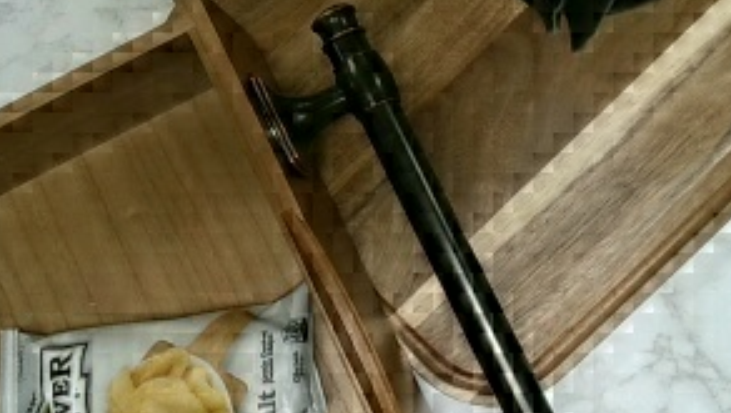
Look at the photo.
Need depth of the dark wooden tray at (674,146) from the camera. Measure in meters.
The camera is 0.422 meters from the dark wooden tray at (674,146).
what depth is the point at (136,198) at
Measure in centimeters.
Maybe 45.0 centimeters.
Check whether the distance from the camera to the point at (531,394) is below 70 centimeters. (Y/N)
Y
